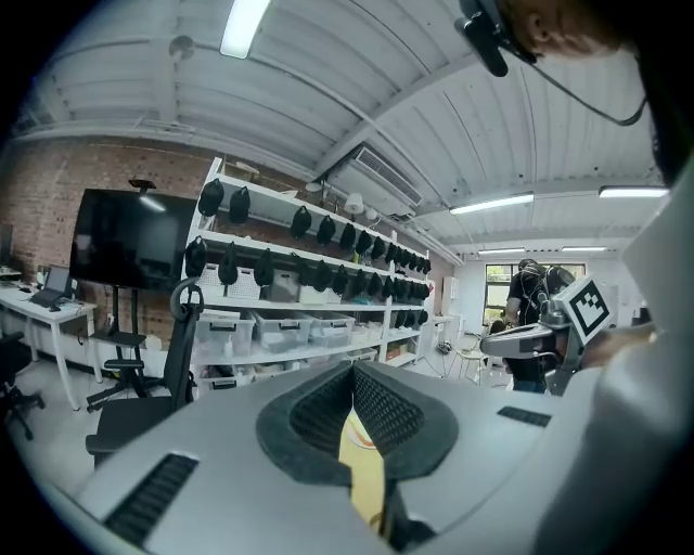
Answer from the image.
What depth does the camera see the shelves at (x=304, y=326) at? Roughly is fine. Tell me briefly. If something is missing from the image, reply "none".
Around 1.3 m.
From this vantage point, how far off is pixel (x=303, y=197)? Roughly is fine. Tell me briefly.
The depth is 2.0 m.
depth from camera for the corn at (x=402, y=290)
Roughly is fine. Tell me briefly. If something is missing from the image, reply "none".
none
What is the direct line distance between pixel (x=429, y=363) and pixel (x=471, y=305)? Roughly is fine. Tell me briefly.
Around 3.4 m, point to point.
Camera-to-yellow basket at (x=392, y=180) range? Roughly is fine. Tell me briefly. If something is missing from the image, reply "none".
none
